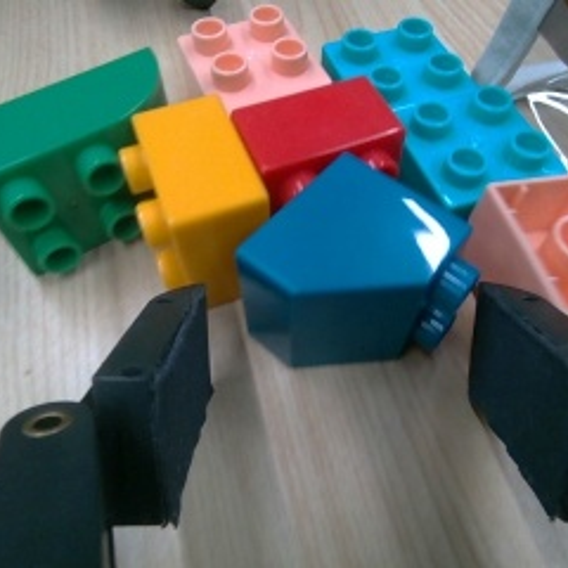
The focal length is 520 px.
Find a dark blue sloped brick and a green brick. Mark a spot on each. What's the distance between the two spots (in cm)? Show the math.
Dark blue sloped brick: pixel (344, 259), depth ~ 8.7 cm
Green brick: pixel (50, 147), depth ~ 10.2 cm
Difference across the image ~ 6.1 cm
Depth difference = 10.2 - 8.7 = 1.5 cm
Straight-line distance = sqrt(difference across the image**2 + depth difference**2) = sqrt(6.1**2 + 1.5**2) = 6.3 cm
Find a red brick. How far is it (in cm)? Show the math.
Pixel: (318, 126)
Edge pixels: (254, 160), (397, 118)
Span in the image = sqrt((397 - 254)**2 + (160 - 118)**2) = 149 px
Real span ~ 3.1 cm
Depth = focal length * real span / span in the image = 520 * 3.1 / 149 = 10.8 cm
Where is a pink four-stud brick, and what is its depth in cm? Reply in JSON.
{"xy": [254, 48], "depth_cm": 13.5}
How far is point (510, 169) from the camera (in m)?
0.114
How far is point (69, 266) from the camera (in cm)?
11.9
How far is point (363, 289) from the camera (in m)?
0.085
